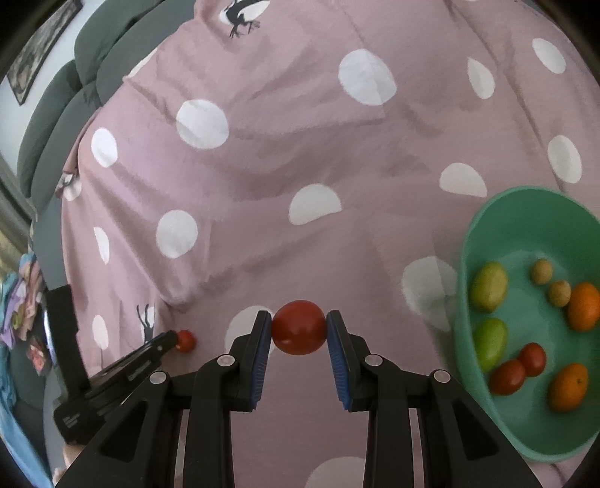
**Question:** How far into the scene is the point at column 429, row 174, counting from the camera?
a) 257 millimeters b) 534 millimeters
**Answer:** a

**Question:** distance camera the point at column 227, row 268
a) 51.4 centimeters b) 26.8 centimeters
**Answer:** b

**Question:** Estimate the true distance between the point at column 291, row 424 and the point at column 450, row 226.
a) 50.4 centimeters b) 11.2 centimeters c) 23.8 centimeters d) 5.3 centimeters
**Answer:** c

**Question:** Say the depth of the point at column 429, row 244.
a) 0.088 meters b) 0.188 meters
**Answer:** b

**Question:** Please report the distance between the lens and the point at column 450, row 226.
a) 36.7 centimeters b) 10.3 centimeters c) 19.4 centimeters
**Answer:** c

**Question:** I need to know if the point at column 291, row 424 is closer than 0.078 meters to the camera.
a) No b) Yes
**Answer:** a

